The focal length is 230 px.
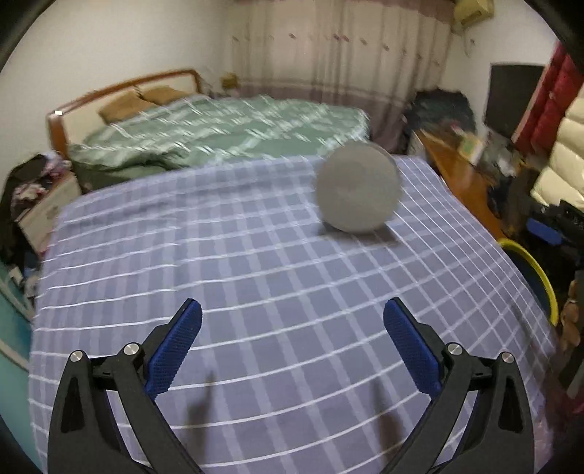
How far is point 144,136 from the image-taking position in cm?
109.7

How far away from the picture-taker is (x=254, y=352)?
0.445 ft

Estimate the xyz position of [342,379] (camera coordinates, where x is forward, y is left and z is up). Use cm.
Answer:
(12.3, -3.4, -9.1)

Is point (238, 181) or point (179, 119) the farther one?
point (179, 119)

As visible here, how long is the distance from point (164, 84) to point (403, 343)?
279.2cm

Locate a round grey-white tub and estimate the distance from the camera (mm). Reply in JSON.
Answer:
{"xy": [358, 188], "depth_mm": 210}

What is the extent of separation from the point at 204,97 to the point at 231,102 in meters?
0.423

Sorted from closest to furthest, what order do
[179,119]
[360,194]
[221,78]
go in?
[360,194] → [179,119] → [221,78]

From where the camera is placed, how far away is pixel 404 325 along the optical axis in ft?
0.273

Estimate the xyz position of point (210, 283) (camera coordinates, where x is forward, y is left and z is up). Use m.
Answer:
(0.175, 0.065, -0.035)

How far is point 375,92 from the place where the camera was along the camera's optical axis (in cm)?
215.2

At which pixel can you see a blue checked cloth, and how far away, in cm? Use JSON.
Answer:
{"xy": [274, 274], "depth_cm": 18.7}

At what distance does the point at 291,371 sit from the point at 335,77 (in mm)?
3005

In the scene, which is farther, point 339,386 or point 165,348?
point 339,386

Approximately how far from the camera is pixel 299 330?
0.150 m

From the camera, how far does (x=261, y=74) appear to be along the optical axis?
2421 mm

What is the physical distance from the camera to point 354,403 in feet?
0.363

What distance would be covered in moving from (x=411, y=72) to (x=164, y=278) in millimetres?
3042

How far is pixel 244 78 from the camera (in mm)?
2498
